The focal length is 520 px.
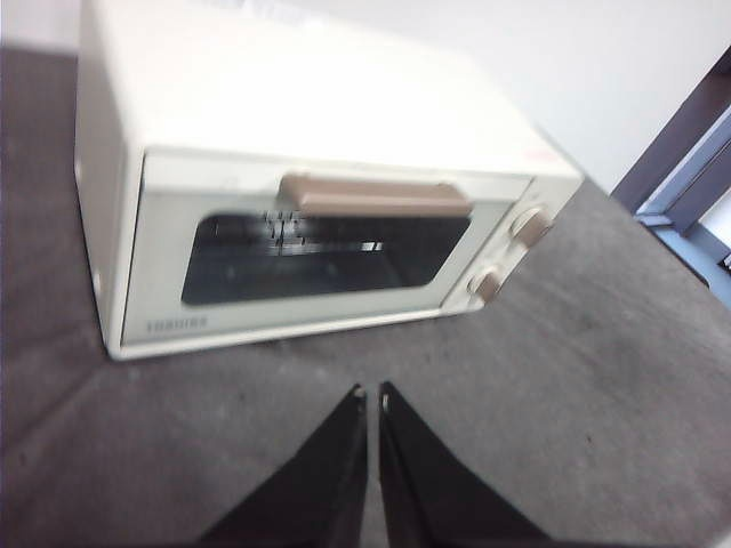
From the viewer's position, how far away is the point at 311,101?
0.340 meters

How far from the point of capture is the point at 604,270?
2.636ft

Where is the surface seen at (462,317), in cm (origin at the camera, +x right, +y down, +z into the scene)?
(9.9, 4.9, 58.6)

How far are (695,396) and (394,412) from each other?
0.694m

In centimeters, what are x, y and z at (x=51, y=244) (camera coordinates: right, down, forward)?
(-27.4, -2.5, 44.4)

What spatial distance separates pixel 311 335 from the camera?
1.578 ft

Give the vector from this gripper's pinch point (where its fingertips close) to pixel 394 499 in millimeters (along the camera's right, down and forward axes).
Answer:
(3, 10, -32)

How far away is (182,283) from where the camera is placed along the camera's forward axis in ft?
1.104

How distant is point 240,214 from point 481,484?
0.854ft

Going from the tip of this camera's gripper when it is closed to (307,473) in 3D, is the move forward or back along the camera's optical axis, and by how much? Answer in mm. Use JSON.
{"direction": "back", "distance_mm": 42}

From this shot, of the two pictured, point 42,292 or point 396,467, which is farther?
point 42,292

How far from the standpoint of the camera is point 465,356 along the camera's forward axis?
54.3cm

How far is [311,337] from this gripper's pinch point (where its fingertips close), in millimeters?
361

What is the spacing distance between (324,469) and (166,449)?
1.051ft

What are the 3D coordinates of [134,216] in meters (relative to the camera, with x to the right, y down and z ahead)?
(-0.129, -0.031, 0.281)

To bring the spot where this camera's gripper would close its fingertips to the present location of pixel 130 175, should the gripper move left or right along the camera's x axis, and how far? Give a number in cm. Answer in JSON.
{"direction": "left", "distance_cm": 12.3}

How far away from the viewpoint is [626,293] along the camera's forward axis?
776mm

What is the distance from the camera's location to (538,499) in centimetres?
45.0

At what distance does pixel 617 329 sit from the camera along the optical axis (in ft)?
2.281

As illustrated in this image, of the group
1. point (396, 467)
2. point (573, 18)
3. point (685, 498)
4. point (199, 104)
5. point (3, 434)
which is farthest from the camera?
point (573, 18)

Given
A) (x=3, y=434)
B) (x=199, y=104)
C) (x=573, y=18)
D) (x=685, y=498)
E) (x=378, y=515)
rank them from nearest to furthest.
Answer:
1. (x=199, y=104)
2. (x=3, y=434)
3. (x=378, y=515)
4. (x=685, y=498)
5. (x=573, y=18)

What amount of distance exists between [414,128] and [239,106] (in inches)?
5.12

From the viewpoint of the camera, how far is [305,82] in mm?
355

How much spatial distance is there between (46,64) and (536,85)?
2.846ft

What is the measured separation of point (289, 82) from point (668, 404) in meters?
0.568

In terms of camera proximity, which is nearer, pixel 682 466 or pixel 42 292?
pixel 42 292

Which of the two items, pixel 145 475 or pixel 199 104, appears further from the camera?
pixel 145 475
